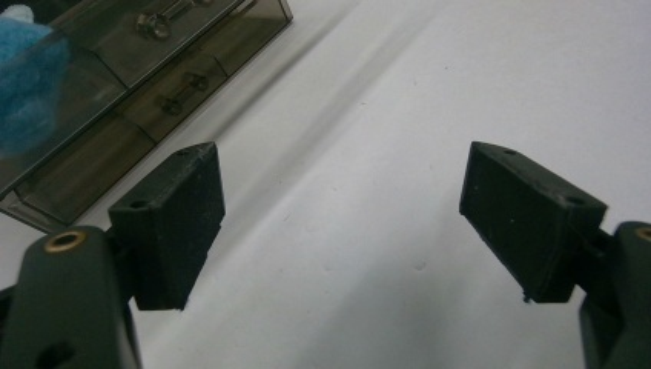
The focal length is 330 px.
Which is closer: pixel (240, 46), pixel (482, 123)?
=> pixel (482, 123)
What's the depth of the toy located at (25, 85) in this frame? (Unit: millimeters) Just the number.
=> 122
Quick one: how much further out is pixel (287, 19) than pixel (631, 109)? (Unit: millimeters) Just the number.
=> 139
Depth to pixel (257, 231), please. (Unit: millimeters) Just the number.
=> 160
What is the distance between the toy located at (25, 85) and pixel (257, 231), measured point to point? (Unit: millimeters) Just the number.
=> 105
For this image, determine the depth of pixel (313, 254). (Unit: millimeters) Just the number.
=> 143
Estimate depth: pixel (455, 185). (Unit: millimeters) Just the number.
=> 142
